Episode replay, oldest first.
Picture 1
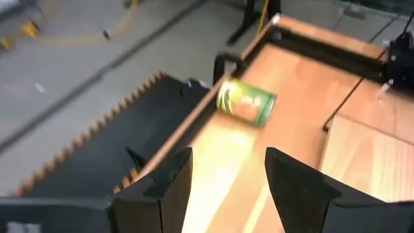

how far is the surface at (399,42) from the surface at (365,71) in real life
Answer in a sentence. The distance is about 0.108 m.
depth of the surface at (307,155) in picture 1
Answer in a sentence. It's 0.389 m away.
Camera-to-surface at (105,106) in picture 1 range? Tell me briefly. About 1.567 m from the camera.
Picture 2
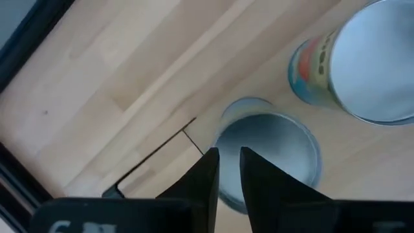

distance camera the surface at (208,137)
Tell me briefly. Roughly 0.286 m.
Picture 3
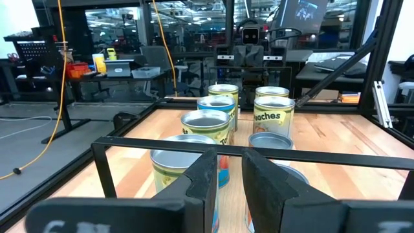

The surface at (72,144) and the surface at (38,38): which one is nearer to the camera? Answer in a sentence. The surface at (38,38) is the nearer one.
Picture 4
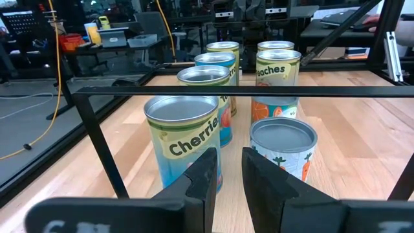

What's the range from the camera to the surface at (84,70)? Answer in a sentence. I'd estimate 3.999 m.
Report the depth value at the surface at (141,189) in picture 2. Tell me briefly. Looks like 0.313 m.
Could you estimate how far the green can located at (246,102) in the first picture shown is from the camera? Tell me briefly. 0.387 m or so.
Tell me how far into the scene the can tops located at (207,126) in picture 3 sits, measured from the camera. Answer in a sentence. The can tops located at (207,126) in picture 3 sits about 0.262 m away.
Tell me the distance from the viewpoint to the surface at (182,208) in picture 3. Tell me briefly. Roughly 0.035 m.
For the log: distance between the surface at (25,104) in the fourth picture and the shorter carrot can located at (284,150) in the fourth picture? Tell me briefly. Approximately 3.995 m.
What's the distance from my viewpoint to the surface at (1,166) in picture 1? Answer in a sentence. That's 1.245 m.
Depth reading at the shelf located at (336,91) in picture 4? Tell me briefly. About 0.101 m from the camera.
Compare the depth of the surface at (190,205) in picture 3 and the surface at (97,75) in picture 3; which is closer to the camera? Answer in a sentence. It looks like the surface at (190,205) in picture 3 is nearer.
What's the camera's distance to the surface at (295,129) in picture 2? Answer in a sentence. The depth is 0.141 m.
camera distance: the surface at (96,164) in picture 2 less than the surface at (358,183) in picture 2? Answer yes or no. no
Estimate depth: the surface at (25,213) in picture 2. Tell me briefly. Somewhere near 0.323 m.
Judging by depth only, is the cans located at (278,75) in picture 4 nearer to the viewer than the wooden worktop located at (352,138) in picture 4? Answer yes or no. yes
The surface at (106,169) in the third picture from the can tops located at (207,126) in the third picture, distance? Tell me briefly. Close to 0.136 m.
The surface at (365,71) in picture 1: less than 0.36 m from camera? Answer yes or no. no
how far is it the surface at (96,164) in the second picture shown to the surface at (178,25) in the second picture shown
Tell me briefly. Around 0.235 m, point to point.
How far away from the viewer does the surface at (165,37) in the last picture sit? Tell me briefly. Roughly 2.272 m.
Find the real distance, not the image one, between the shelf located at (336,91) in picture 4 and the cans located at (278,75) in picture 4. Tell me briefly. Somewhere around 0.221 m.
